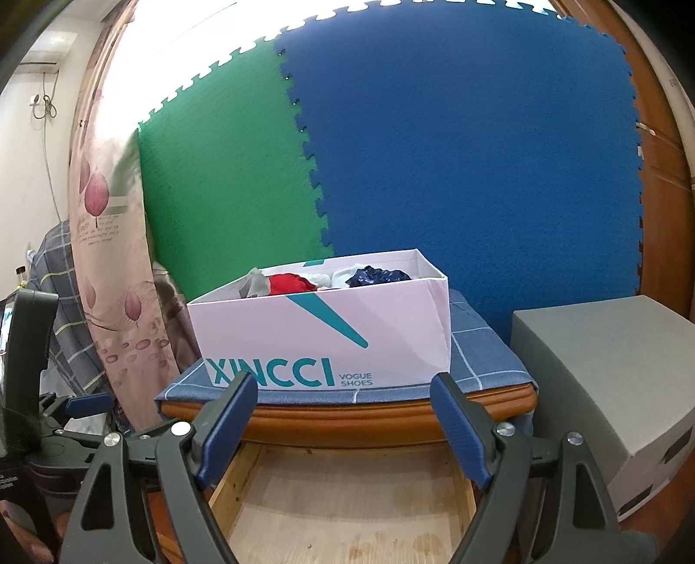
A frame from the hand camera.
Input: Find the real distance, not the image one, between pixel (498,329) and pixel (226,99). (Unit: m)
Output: 0.951 m
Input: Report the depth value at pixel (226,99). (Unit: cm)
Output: 51.2 cm
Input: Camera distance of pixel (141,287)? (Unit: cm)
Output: 62.4 cm
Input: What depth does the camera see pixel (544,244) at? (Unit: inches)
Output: 19.9 in
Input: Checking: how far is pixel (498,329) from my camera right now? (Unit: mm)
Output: 611 mm
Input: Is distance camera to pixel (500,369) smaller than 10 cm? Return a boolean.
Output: false
